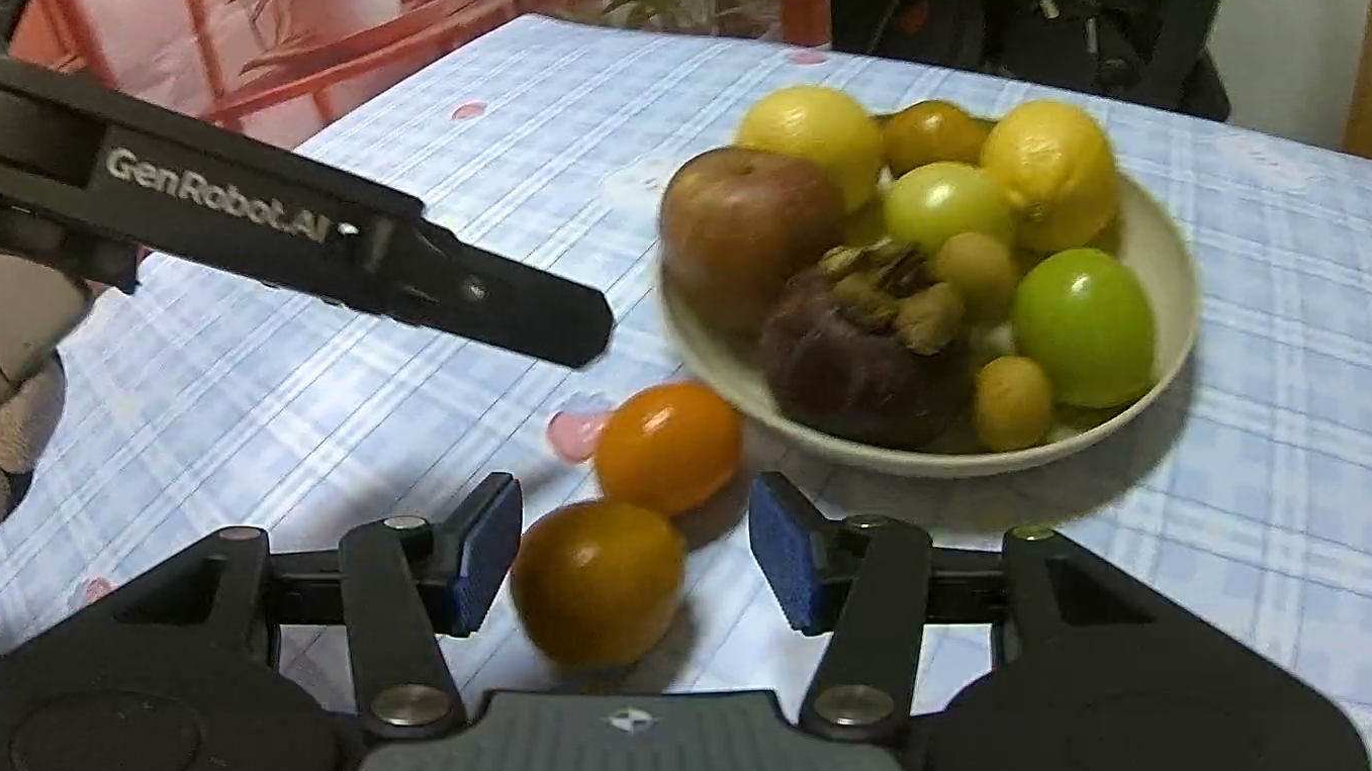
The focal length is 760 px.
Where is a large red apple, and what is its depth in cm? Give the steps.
Pixel: (743, 237)
Opposite edges: (682, 301), (798, 157)
Span in pixels = sqrt((798 - 682)^2 + (301 - 157)^2) = 185 px
Physical span: about 5.8 cm
Depth = focal length * physical span / span in pixels = 760 * 5.8 / 185 = 23.8 cm
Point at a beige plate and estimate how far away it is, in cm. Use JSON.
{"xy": [1173, 253], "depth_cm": 21.1}
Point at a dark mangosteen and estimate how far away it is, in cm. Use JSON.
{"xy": [859, 359], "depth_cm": 17.6}
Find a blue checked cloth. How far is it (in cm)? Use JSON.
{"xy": [1244, 546], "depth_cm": 14.8}
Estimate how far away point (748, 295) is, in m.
0.223
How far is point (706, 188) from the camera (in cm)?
22.9
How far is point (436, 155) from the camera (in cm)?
43.6
